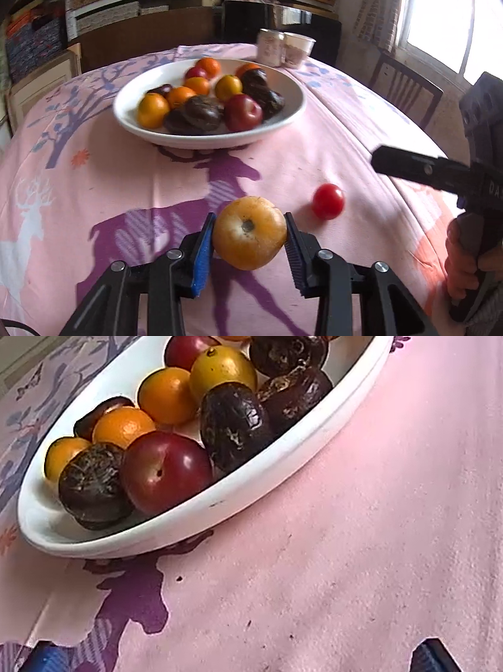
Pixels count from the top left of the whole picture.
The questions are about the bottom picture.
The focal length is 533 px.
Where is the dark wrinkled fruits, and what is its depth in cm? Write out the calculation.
Position in the image: (236, 427)
Edges: (201, 440), (264, 410)
Size in the image = sqrt((264 - 201)**2 + (440 - 410)**2) = 70 px
Real size ~ 3.0 cm
Distance = focal length * real size / size in the image = 533 * 3.0 / 70 = 22.8 cm
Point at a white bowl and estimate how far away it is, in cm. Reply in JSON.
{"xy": [375, 353], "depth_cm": 20.6}
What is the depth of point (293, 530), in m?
0.215
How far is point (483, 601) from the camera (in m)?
0.145
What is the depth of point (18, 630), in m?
0.281
